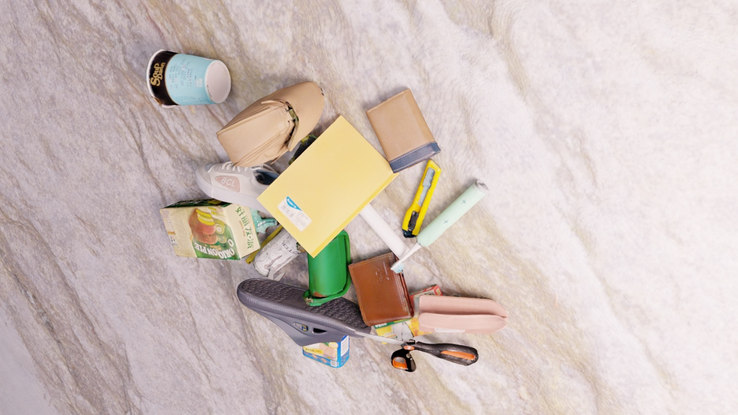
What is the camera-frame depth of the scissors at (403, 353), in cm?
92.8
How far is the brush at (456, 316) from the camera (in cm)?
87.2
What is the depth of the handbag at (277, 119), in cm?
86.7
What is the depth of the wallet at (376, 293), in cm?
95.8
